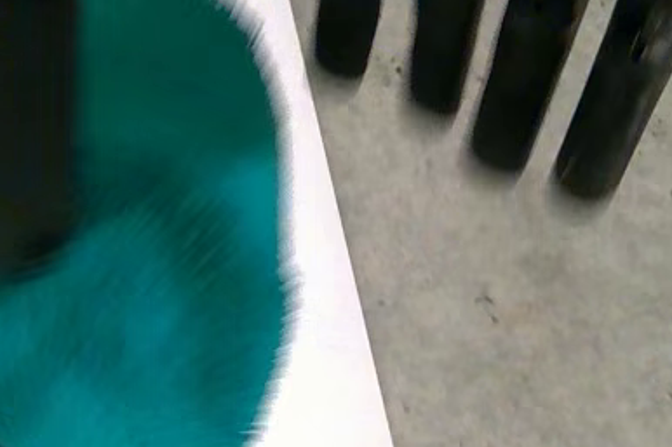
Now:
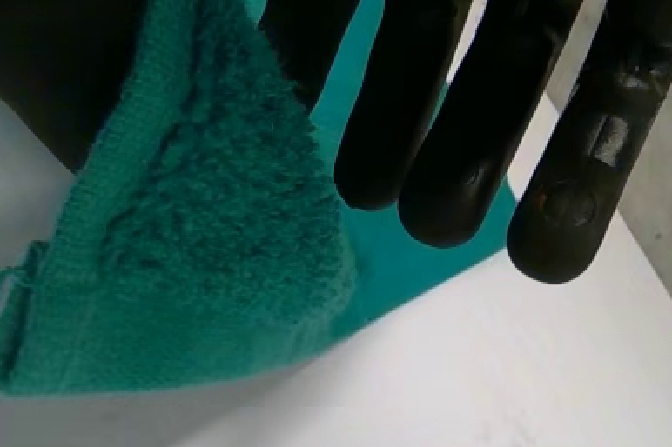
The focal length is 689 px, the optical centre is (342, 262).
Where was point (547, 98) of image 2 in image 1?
[317, 125]
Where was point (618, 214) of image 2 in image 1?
[350, 268]
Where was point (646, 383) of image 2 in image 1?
out of view
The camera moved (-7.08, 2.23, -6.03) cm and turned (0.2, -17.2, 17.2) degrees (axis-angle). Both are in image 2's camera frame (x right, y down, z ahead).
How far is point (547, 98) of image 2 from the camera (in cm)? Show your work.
In image 1: (317, 125)
Lens distortion: small
With the camera's turn undone = (317, 125) rotated by (-0.2, 17.2, -17.2) degrees = (484, 106)
Shift in x = 484 - 547 = -63 px
Pixels from centre = 484 - 342 = 142 px
Depth = (focal length · move right - pixels from centre · move ahead) / shift = (689 · (-7.08) - 142 · (-6.03)) / (-63) = (-4878.12 - (-856.26)) / (-63) = -4021.86 / (-63) = 63.8 cm
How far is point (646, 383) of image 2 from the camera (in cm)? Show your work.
In image 1: out of view, so can't triangulate
Estimated depth ≈ 46.8 cm
